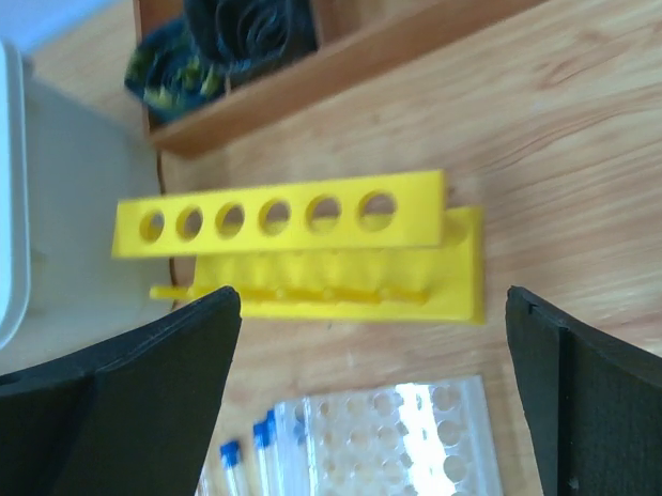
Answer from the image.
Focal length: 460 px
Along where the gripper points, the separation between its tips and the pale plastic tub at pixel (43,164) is 0.14m.
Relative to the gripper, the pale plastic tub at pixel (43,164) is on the left.
